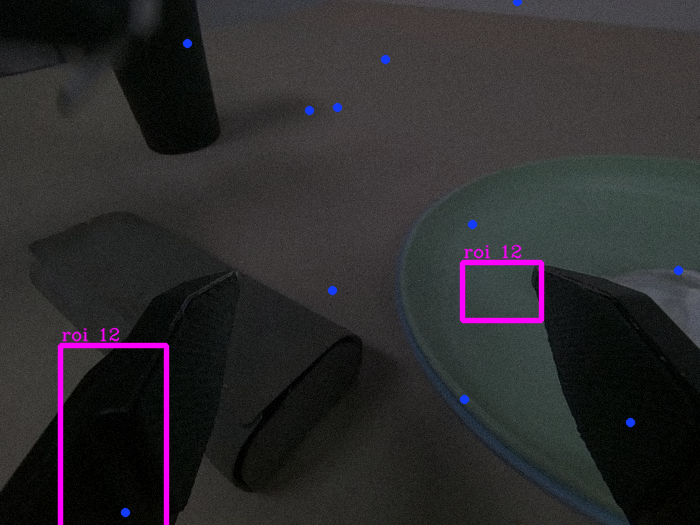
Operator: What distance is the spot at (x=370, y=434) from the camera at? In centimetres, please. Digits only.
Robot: 14.8
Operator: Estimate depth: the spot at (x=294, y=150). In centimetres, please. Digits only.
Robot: 33.4
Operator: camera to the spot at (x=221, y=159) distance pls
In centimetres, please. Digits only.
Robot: 33.3
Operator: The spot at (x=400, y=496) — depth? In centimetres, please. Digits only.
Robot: 13.1
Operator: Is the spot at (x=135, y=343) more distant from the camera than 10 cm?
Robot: no
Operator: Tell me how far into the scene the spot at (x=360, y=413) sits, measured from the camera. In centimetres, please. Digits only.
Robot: 15.5
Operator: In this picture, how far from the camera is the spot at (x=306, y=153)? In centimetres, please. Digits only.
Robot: 32.9
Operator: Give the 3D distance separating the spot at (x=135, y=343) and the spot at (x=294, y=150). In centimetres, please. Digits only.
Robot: 28.6
